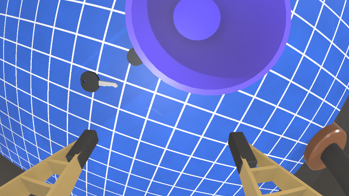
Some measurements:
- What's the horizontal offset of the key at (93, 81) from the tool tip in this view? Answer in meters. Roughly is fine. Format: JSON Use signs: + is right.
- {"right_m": -0.10}
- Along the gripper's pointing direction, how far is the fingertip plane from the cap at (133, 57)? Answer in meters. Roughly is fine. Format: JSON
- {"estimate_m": 0.10}
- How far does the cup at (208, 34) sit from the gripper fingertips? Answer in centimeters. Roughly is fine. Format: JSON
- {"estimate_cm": 13}
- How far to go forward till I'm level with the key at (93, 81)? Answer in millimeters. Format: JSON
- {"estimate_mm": 117}
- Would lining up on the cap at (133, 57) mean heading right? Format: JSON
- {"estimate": false}
